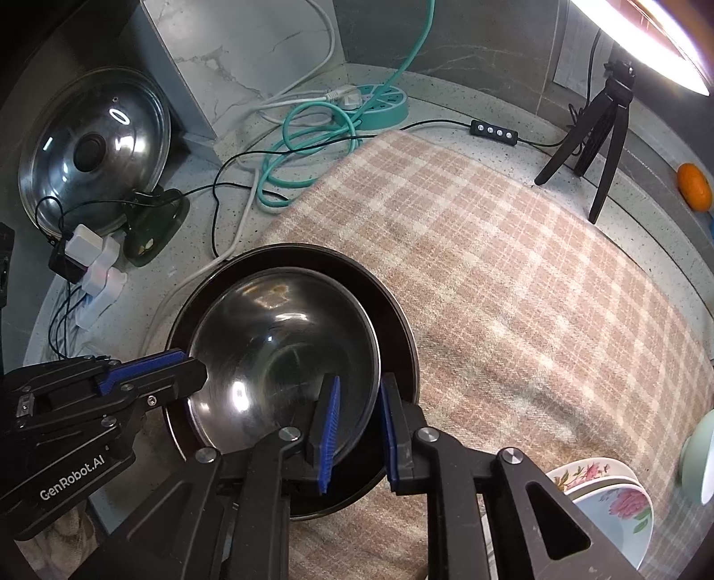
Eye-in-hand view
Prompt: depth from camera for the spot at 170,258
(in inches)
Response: 11.6 inches

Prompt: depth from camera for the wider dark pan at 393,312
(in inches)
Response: 5.0 inches

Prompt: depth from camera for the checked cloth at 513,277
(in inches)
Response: 7.6 inches

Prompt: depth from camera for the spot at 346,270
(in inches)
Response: 5.5 inches

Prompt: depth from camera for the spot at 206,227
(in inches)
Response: 11.9 inches

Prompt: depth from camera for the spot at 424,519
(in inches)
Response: 5.7 inches

